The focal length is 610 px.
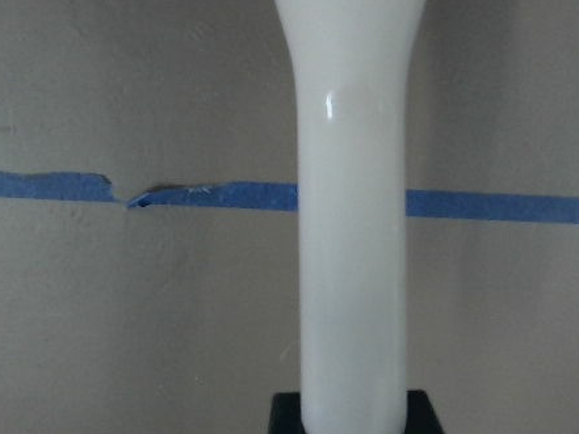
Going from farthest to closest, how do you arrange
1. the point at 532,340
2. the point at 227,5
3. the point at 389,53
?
the point at 532,340 → the point at 227,5 → the point at 389,53

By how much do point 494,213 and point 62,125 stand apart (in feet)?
0.474

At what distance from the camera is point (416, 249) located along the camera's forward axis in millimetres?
212

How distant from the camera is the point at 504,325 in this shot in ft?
0.739

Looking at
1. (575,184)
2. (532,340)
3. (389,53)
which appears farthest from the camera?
(532,340)

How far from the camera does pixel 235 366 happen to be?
0.231 meters

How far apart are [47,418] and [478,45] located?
0.208 m

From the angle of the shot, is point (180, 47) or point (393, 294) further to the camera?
point (180, 47)

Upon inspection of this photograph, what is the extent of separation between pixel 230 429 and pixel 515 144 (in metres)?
0.153

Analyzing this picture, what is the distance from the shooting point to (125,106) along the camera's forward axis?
0.191m

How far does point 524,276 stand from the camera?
0.711 ft

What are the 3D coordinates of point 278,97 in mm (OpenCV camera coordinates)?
(-3, -37, 190)

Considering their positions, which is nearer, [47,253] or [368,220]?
[368,220]

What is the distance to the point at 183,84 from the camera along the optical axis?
0.618 feet

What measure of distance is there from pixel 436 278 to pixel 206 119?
0.320 feet

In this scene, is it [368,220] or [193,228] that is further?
[193,228]

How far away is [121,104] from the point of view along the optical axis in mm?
191

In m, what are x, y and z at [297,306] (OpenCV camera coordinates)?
(0.003, 0.032, 0.221)

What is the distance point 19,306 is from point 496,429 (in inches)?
7.48

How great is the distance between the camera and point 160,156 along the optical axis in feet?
0.649

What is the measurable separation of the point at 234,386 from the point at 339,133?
0.448ft

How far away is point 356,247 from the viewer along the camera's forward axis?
13.4 cm

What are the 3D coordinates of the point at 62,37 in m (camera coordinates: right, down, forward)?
(-0.068, -0.054, 0.182)
